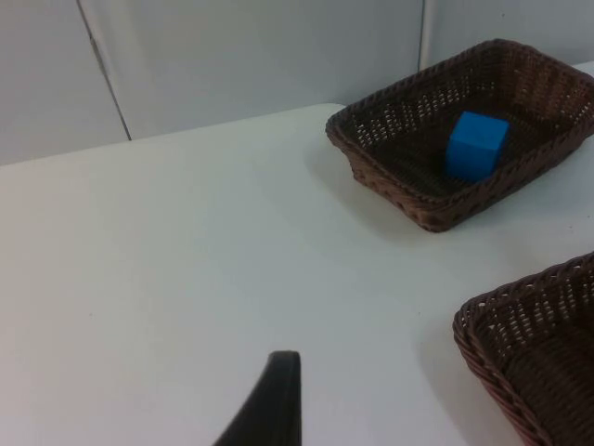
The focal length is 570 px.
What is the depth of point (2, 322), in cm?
56.1
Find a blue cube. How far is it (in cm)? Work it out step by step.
Pixel: (477, 137)
Opposite edges: (466, 179), (483, 115)
Size in the image = √((483 - 466)² + (179 - 115)²) = 66 px
Actual size ≈ 6.9 cm
Depth = focal length × actual size / size in the image = 570 × 6.9 / 66 = 59.6 cm
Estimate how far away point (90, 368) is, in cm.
51.7
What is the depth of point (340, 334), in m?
0.520
